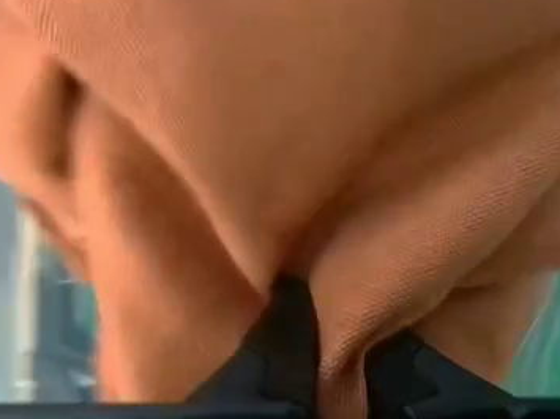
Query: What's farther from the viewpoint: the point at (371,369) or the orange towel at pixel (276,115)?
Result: the orange towel at pixel (276,115)
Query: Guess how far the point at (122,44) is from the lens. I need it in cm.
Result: 9.2 centimeters
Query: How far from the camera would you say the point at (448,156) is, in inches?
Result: 3.8 inches
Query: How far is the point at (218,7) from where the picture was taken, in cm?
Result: 9.2 centimeters
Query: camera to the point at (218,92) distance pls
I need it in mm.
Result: 95 millimeters
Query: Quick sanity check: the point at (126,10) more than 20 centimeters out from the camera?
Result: no
